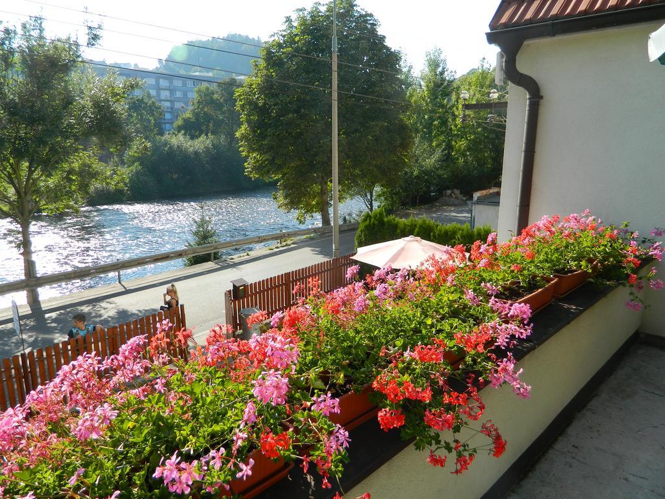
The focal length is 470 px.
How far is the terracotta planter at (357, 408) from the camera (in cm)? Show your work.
Edge pixels: (331, 420), (372, 399)
Actual size ≈ 22.1 cm
Size in pixels = √((372 - 331)² + (420 - 399)²) = 46 px
Distance from the camera = focal length · actual size / size in pixels = 470 · 22.1 / 46 = 225.8 cm
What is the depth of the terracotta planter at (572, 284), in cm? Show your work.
Edge pixels: (555, 286), (587, 280)
Actual size ≈ 29.9 cm
Size in pixels = √((587 - 555)² + (286 - 280)²) = 33 px
Distance from the camera = focal length · actual size / size in pixels = 470 · 29.9 / 33 = 425.8 cm
